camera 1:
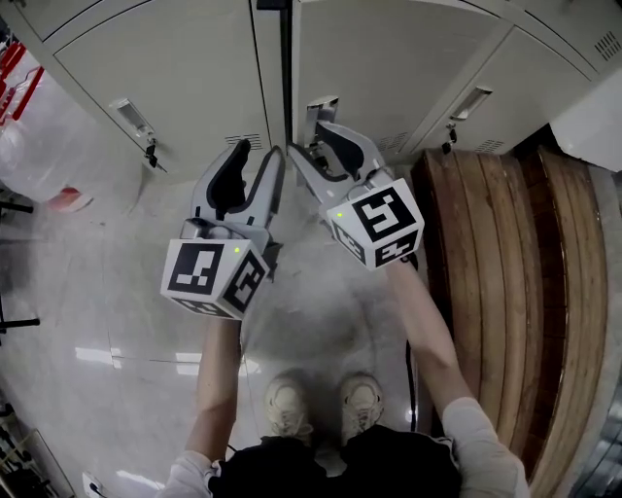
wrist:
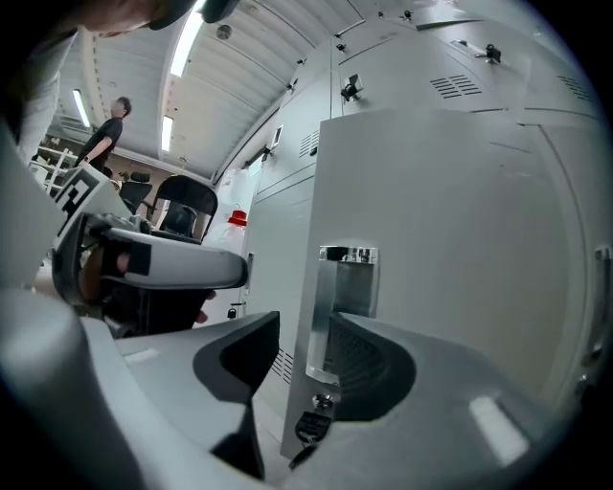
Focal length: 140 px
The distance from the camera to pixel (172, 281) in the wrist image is 7 cm.
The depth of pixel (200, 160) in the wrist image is 316 cm.
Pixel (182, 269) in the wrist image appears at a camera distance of 7 cm.
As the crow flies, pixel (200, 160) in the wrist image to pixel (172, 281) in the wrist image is 476 cm.
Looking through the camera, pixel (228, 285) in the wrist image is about 9 cm away.
